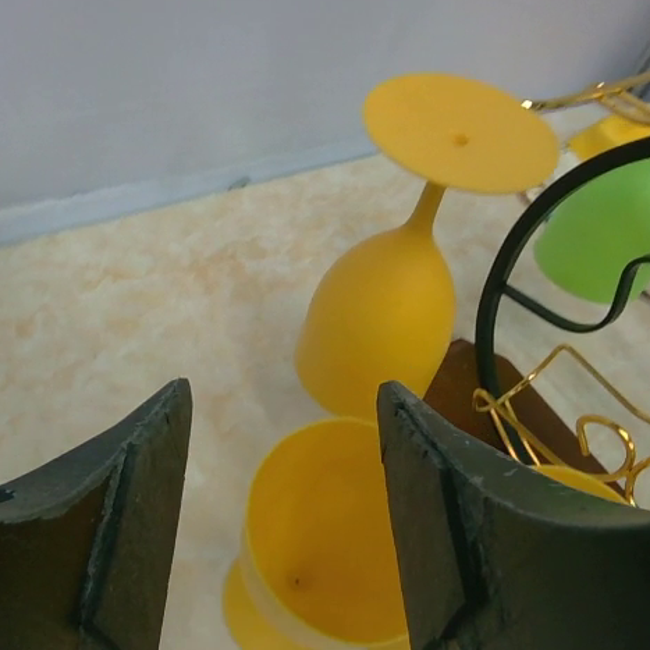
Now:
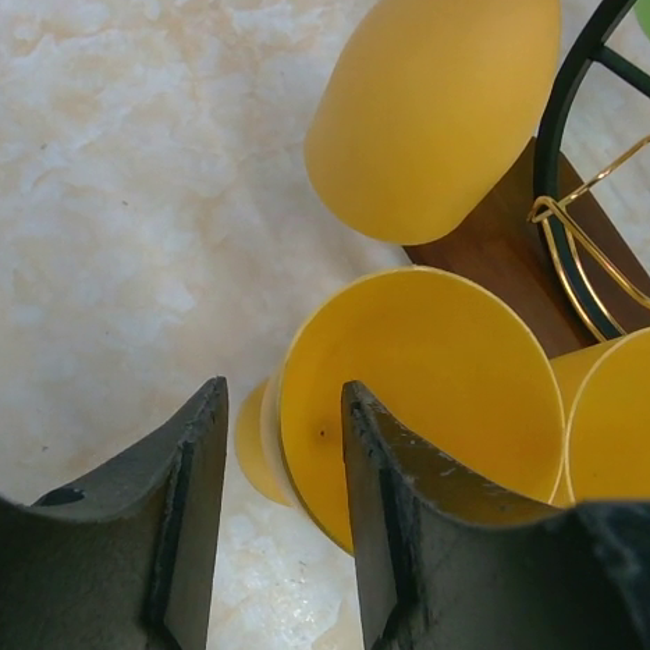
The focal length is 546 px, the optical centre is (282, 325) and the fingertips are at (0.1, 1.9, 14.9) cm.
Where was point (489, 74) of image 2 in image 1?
[406, 305]
